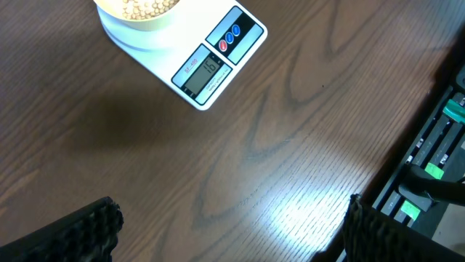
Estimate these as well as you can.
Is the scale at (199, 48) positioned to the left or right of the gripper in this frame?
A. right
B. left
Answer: B
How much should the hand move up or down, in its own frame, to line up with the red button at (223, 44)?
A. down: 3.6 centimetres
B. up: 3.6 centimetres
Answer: B
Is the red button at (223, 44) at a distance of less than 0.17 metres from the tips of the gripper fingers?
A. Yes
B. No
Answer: B
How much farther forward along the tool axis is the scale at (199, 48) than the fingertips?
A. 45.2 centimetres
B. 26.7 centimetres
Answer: B
